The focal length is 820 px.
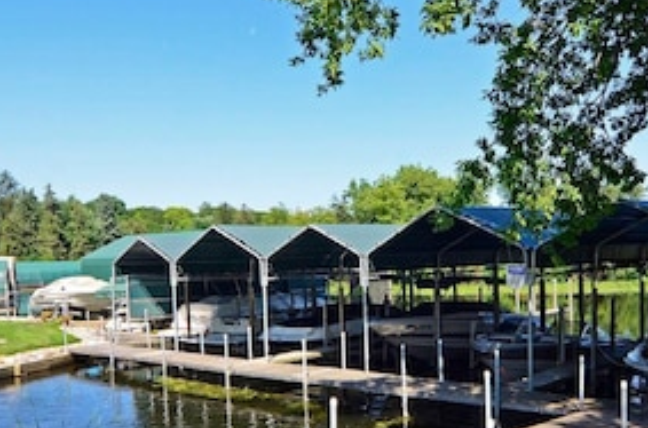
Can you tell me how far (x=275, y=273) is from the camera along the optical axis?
2853 cm

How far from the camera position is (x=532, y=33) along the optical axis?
10.0 meters

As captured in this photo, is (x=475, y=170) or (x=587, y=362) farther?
(x=587, y=362)

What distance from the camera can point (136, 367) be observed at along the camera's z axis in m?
26.8

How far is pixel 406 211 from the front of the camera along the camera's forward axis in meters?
62.5

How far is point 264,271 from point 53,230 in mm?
61784

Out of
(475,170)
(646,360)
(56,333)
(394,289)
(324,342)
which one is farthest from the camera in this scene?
(394,289)

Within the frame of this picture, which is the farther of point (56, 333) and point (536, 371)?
point (56, 333)

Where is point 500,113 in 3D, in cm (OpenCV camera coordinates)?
(225, -126, 1032)

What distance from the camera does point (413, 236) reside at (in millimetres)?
20214

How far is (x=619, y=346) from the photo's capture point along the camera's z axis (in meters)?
20.9

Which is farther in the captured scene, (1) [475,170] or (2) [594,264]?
(2) [594,264]

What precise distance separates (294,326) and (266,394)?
18.3ft

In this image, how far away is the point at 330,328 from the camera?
1049 inches

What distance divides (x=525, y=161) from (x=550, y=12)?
7.43 ft

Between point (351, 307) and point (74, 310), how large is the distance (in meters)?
15.8

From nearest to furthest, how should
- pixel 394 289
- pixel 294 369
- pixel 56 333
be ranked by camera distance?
pixel 294 369 < pixel 56 333 < pixel 394 289

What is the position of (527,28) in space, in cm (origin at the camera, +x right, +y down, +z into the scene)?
(253, -227, 1013)

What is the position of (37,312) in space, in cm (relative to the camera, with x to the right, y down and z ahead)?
(-1348, 482, 4039)

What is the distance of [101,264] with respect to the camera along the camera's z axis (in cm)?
3613

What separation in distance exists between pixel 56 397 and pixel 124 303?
43.6 ft

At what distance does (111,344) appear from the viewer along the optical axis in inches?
1073

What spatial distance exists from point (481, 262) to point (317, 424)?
846cm
